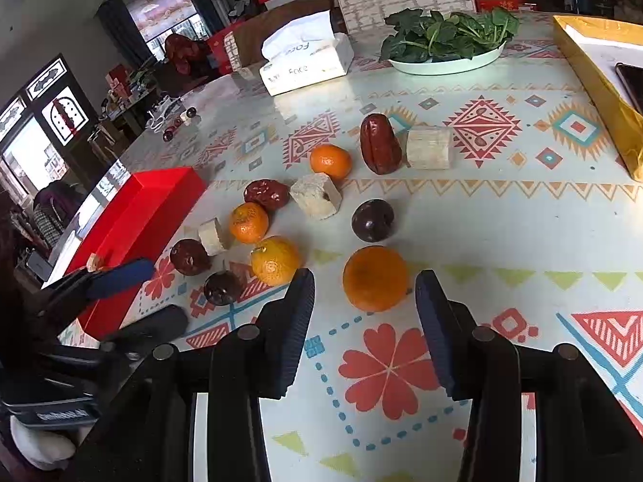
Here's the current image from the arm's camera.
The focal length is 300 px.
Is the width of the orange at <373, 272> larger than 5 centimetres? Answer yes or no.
no

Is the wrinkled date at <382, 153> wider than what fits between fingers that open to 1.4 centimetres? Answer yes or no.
yes

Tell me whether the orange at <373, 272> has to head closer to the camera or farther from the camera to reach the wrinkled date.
farther

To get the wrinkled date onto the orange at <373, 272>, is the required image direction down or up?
down

